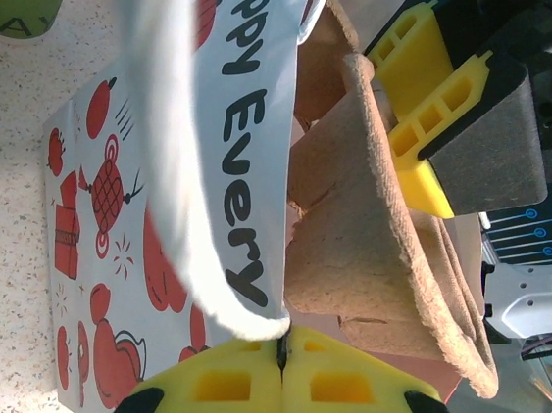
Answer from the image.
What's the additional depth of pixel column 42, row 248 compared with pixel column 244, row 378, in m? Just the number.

0.234

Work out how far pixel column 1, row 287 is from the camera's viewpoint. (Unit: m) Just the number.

0.282

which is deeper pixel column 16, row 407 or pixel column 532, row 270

pixel column 532, row 270

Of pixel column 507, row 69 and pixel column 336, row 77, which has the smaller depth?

pixel column 507, row 69

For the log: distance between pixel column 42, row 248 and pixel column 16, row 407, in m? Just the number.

0.115

